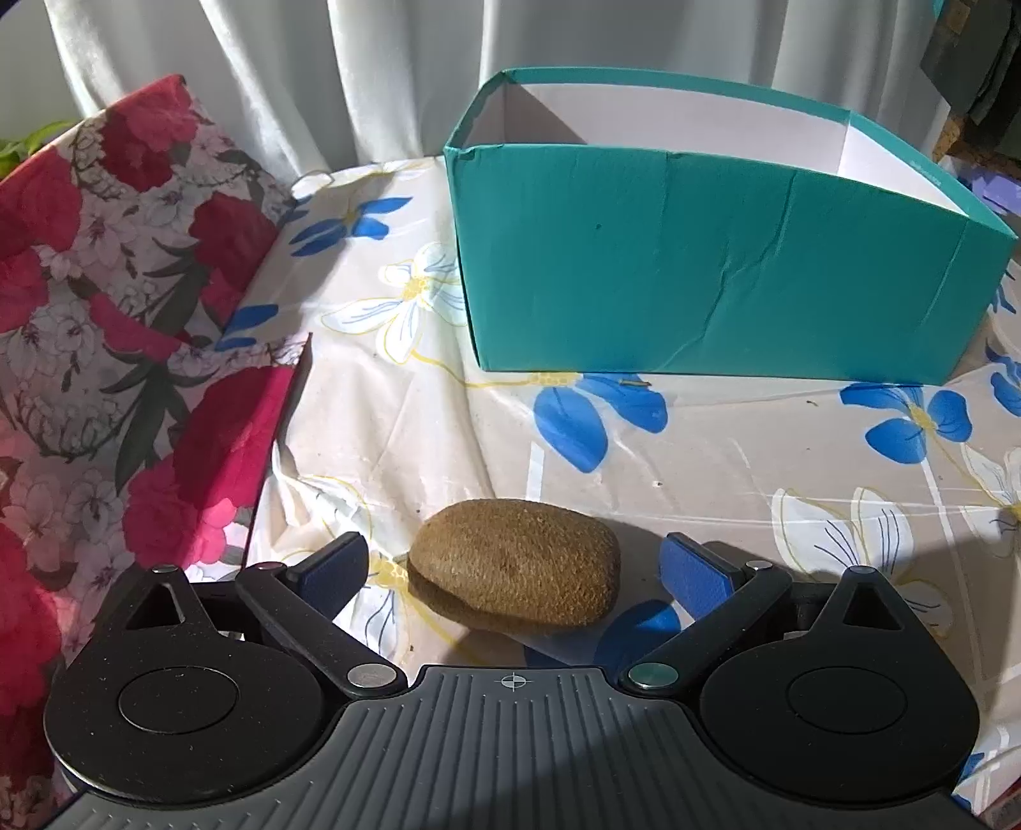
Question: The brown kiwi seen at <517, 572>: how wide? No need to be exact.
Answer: approximately 41 mm

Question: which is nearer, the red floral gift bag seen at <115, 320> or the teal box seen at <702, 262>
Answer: the teal box

